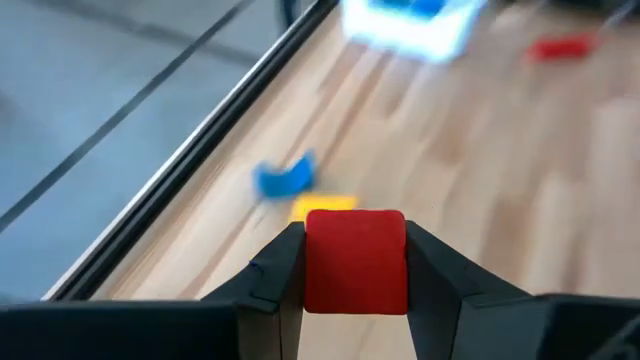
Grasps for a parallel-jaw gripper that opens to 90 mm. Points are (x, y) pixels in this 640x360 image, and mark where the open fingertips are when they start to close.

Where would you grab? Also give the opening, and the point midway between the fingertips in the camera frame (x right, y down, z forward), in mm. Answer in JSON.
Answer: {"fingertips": [[253, 179], [320, 183]], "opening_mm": 77, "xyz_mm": [-40, -2, 367]}

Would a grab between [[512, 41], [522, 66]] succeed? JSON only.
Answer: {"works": false, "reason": "misses"}

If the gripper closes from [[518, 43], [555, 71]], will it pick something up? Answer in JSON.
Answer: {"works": false, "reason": "slips"}

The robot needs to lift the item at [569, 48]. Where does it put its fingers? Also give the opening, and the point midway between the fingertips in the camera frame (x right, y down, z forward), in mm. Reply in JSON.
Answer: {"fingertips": [[528, 53], [596, 51]], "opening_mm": 90, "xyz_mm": [339, -185, 453]}

